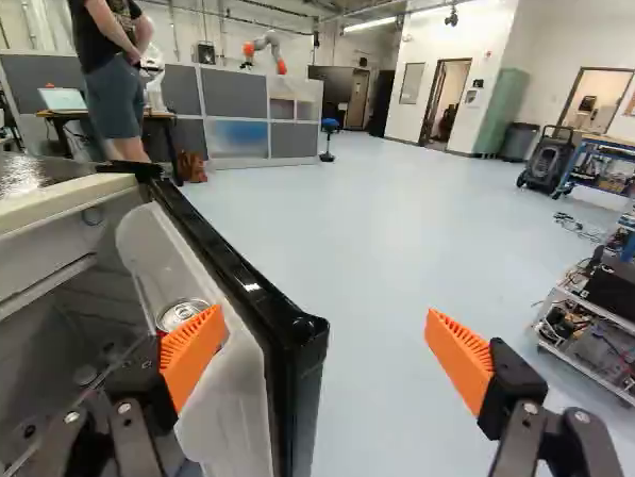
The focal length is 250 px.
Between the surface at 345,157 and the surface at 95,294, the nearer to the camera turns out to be the surface at 95,294.
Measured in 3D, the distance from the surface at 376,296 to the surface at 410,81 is 25.0 feet.
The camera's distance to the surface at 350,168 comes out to 14.3 feet.
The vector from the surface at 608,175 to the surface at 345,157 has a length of 13.0 feet.
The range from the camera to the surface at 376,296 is 4.8 feet.
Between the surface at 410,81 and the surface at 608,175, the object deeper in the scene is the surface at 410,81.
